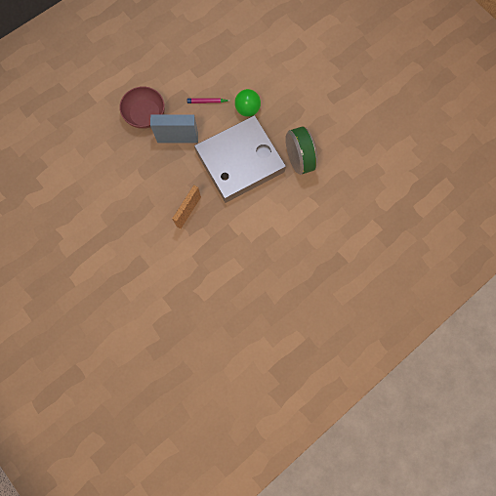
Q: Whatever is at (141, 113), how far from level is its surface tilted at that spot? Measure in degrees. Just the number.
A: 0
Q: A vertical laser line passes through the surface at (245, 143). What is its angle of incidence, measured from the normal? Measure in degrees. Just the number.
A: 0
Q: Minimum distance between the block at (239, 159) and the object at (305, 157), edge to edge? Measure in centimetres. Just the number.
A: 1.7
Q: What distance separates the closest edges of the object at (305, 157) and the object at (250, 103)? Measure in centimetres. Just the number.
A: 7.9
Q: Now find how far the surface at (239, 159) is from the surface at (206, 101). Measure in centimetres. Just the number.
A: 15.3
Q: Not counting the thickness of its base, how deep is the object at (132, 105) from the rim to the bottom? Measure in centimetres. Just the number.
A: 2.3
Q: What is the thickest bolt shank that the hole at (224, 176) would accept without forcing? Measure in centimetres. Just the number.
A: 1.6
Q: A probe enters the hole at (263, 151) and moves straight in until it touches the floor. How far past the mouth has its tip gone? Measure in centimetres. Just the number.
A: 0.9
